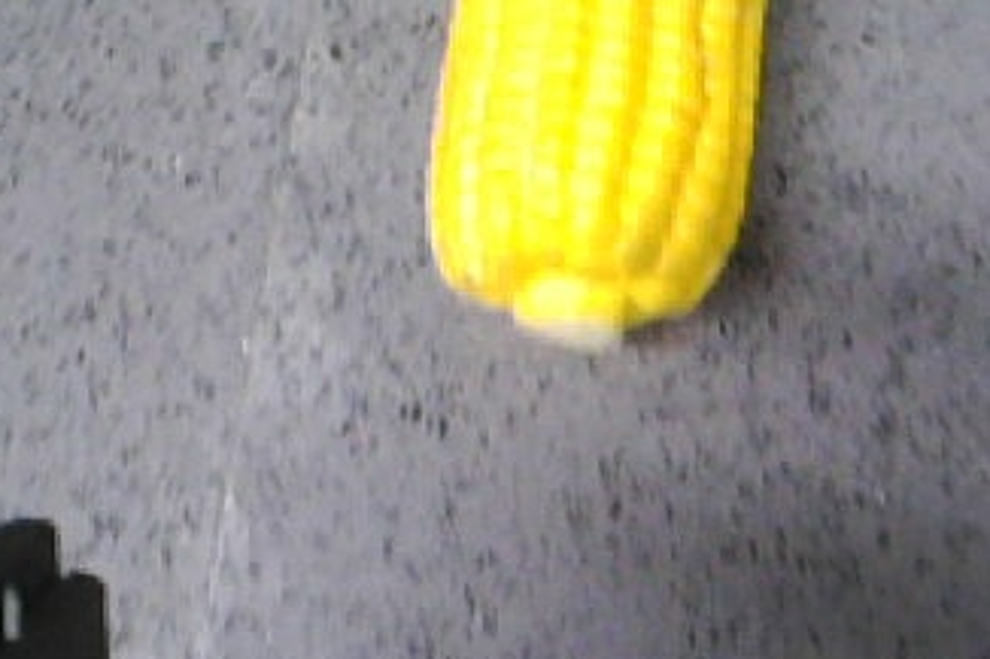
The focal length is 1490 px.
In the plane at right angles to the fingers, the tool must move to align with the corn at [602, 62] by 3 mm right and 12 mm up.
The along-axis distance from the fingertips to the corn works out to 120 mm.
